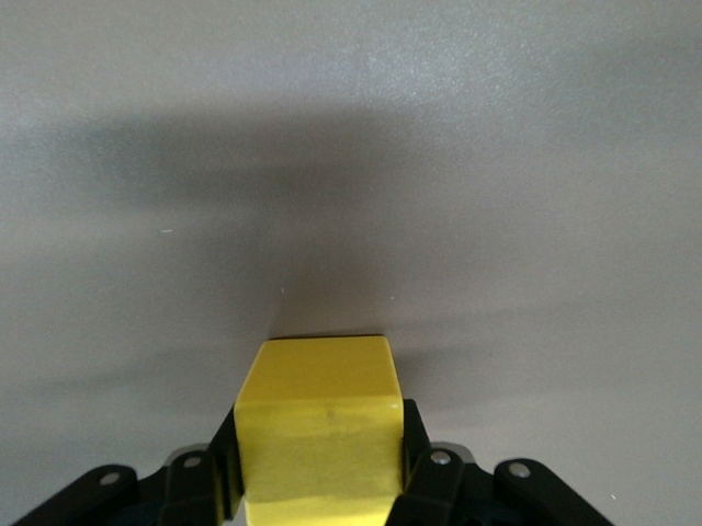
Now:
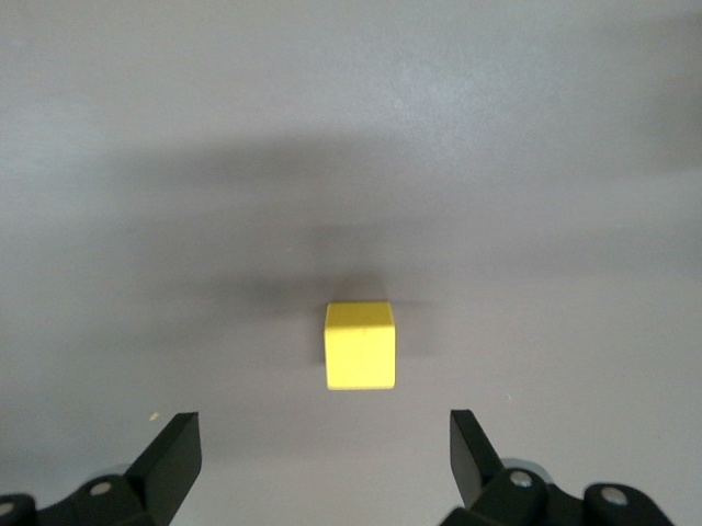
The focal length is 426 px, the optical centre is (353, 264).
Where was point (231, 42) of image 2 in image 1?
out of view
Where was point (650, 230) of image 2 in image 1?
out of view
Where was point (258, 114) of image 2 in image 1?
out of view
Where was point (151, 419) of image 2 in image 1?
out of view
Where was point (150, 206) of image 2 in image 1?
out of view
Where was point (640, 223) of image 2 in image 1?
out of view
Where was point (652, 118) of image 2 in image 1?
out of view
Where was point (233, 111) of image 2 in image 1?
out of view
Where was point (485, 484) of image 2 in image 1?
on the gripper
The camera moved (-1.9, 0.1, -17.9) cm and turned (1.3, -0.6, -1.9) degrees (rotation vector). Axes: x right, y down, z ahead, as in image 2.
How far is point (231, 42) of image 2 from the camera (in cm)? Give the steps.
Match in image 1: out of view, so can't triangulate
Depth by eye ≈ 28.9 cm
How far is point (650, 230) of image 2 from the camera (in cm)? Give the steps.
Match in image 1: out of view, so can't triangulate
Depth by eye ≈ 32.7 cm
